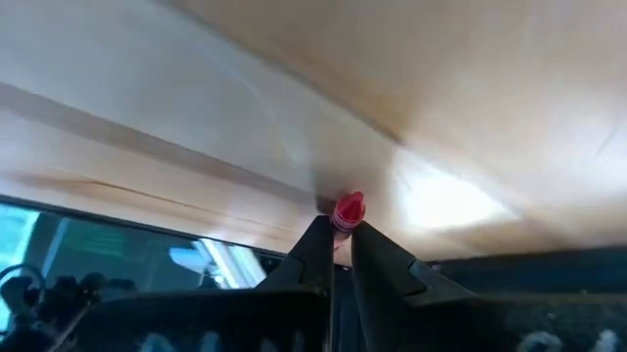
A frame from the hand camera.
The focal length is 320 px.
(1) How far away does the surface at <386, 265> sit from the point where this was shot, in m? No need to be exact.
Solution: ~0.07 metres.
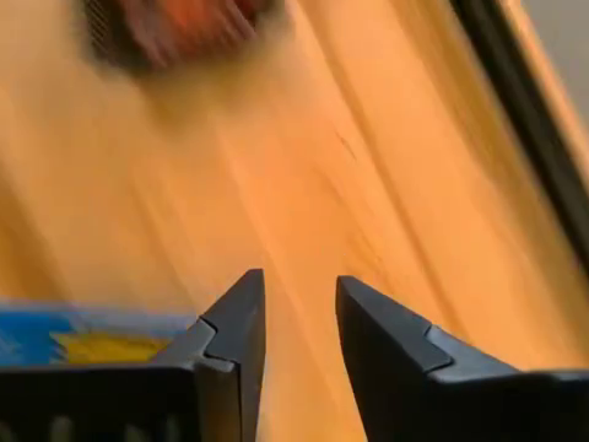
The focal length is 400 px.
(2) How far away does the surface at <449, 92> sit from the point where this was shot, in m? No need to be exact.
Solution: ~0.27 metres.
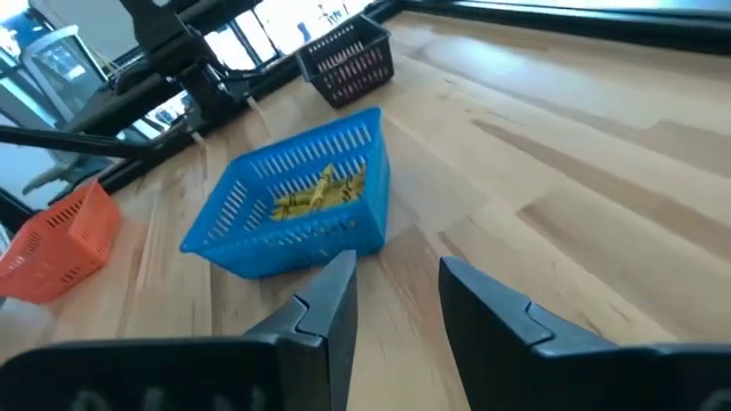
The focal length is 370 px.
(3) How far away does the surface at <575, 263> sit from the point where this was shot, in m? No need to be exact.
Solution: ~0.19 metres.
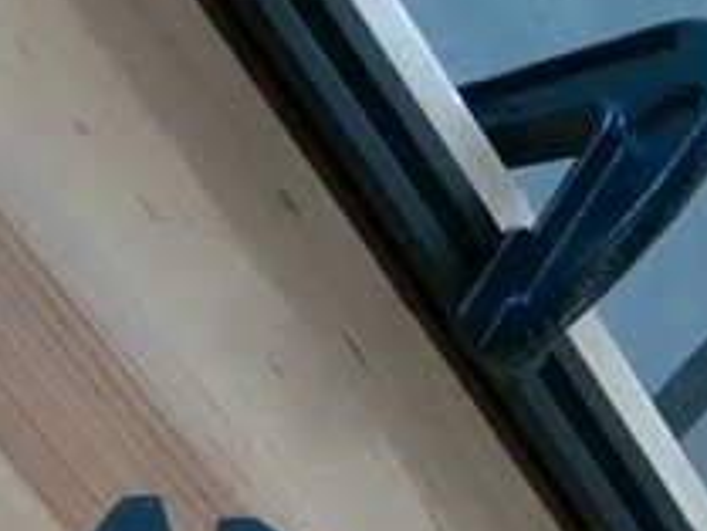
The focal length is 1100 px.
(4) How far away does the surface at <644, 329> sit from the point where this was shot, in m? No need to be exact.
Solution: ~1.50 metres.
